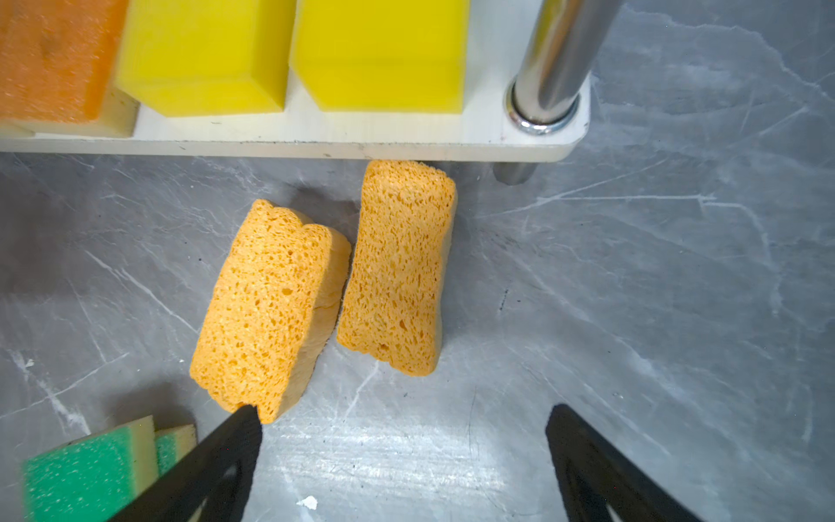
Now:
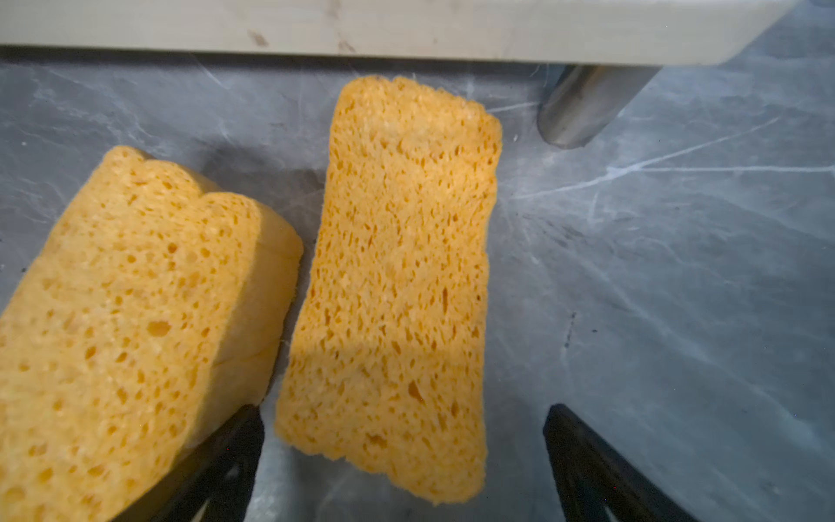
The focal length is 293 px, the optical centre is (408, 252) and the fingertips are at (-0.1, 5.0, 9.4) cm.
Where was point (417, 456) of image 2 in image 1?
[402, 354]
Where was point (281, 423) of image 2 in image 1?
[339, 337]
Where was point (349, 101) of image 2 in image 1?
[371, 171]
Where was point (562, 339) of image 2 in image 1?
[498, 305]
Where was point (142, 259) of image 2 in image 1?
[276, 258]
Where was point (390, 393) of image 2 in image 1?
[391, 325]
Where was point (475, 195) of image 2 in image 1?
[438, 224]
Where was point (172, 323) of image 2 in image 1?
[293, 289]
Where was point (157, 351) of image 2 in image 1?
[287, 302]
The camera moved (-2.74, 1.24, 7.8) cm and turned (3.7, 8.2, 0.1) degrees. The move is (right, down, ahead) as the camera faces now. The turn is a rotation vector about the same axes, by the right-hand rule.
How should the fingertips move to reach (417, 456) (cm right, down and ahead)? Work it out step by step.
In image 1: (402, 354)
Lens distortion: small
Corrected for the turn = (402, 354) rotated by (-3.7, -8.2, -0.1) degrees = (359, 377)
Parallax in y = 377 - 456 = -79 px
Pixels from centre = 377 - 252 = 125 px
Depth = (focal length * move down - pixels from centre * move ahead) / parallax = (293 * 1.24 - 125 * 7.8) / (-79) = (363.32 - 975) / (-79) = -611.68 / (-79) = 7.7 cm
Right of the camera ≈ 0.2 cm
Down from the camera ≈ 5.1 cm
Offset = (right, down, depth) - fingertips = (0.2, 5.1, 7.7) - (-0.1, 5.0, 9.4) = (0.3, 0.1, -1.7) cm
Would closing now pinch that exact spot? yes
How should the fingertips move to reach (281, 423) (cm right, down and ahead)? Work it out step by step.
In image 1: (339, 337)
Lens distortion: small
Corrected for the turn = (339, 337) rotated by (-3.7, -8.2, -0.1) degrees = (291, 363)
Parallax in y = 363 - 423 = -60 px
Pixels from centre = 363 - 252 = 111 px
Depth = (focal length * move down - pixels from centre * move ahead) / parallax = (293 * 1.24 - 111 * 7.8) / (-60) = (363.32 - 865.8) / (-60) = -502.48 / (-60) = 8.4 cm
Right of the camera ≈ -3.6 cm
Down from the camera ≈ 4.6 cm
Offset = (right, down, depth) - fingertips = (-3.6, 4.6, 8.4) - (-0.1, 5.0, 9.4) = (-3.5, -0.4, -1.0) cm
Would closing now pinch that exact spot? maybe
